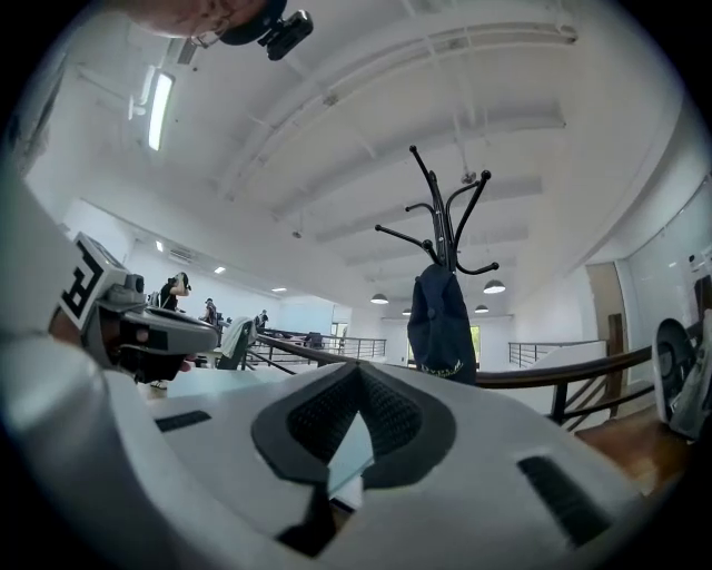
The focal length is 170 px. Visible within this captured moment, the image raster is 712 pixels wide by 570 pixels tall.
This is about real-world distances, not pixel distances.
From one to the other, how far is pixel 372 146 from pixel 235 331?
9.612 feet

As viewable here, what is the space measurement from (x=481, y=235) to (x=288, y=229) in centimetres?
485.9

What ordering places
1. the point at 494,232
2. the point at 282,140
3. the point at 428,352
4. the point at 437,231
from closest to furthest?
the point at 428,352 < the point at 437,231 < the point at 282,140 < the point at 494,232

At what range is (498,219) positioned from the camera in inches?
114.31

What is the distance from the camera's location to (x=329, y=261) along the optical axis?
529.9cm

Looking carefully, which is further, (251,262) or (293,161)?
(251,262)

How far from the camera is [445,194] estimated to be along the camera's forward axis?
9.035 ft

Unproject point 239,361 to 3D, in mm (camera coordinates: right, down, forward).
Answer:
(-1122, 761, 1328)

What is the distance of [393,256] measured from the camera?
15.670ft

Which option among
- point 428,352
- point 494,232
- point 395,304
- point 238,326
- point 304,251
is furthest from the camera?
point 395,304

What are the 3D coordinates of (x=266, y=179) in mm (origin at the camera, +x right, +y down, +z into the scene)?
(-1704, -1916, 2652)

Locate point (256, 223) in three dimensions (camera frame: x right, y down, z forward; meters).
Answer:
(-2.373, -1.379, 3.501)

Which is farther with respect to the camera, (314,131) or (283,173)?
(283,173)

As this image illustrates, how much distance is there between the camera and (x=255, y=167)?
2.168 meters

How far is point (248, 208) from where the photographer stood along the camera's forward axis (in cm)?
330.7

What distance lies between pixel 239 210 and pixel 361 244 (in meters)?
3.199

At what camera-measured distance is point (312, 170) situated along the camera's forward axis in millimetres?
2535

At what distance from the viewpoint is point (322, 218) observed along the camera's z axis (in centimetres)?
382.7

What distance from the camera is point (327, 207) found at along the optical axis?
3461mm

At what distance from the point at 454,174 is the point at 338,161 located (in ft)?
6.321

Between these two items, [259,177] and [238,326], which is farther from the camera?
[259,177]

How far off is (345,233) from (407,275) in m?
2.778

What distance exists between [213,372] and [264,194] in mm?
3363
